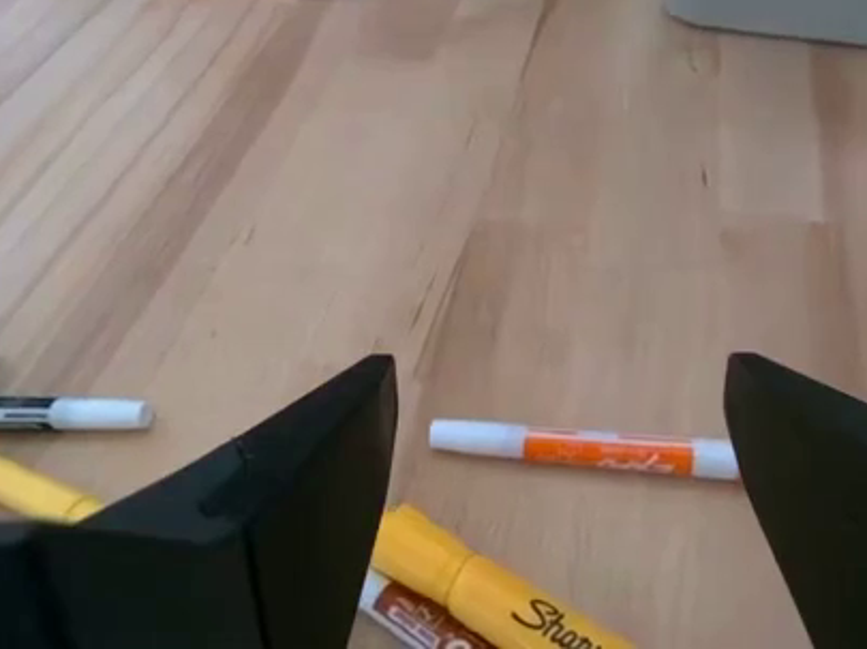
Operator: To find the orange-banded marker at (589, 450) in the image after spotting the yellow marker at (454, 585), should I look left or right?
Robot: right
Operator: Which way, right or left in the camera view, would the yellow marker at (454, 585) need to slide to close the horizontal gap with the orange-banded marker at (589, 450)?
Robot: right
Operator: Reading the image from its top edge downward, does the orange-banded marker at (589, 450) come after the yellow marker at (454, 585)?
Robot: no
